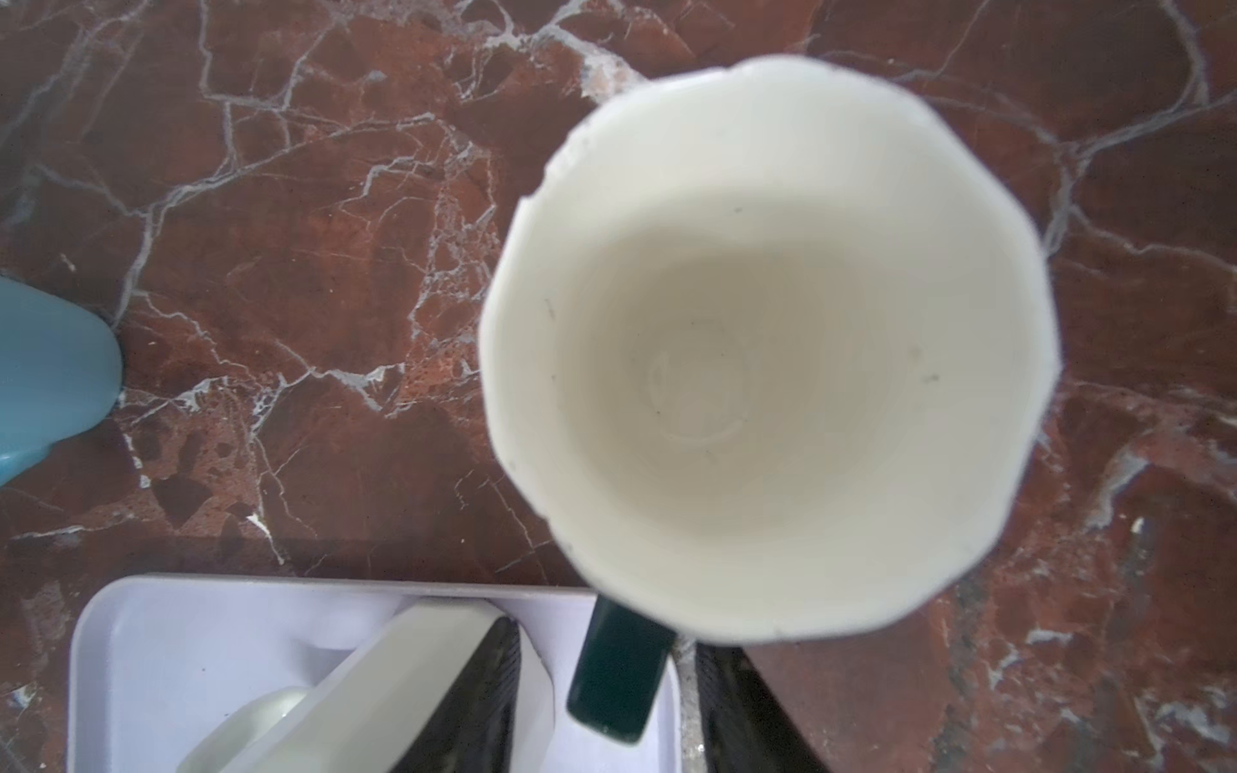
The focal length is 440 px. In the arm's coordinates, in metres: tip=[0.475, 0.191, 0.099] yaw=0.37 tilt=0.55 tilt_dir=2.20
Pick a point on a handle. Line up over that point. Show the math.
Handle: pixel (619, 675)
Where the gripper would land: (597, 638)
Gap right in the image ≈ 0.006 m
Gap up in the image ≈ -0.001 m
Image right, in the arm's axes = (cos(yaw), sin(yaw)) = (cos(0.37), sin(0.37)) = (0.932, 0.362)
Image up, in the arm's axes = (-sin(yaw), cos(yaw)) = (-0.362, 0.932)
Move = gap right * image right + gap up * image up = 0.006 * (0.932, 0.362) + (-0.001) * (-0.362, 0.932) = (0.006, 0.001) m
Target = tip + move = (0.475, 0.191) + (0.006, 0.001) = (0.481, 0.192) m
Distance to move = sqrt(0.006^2 + 0.001^2) = 0.006 m
Already lined up (within 0.02 m)? 0.006 < 0.02, so yes
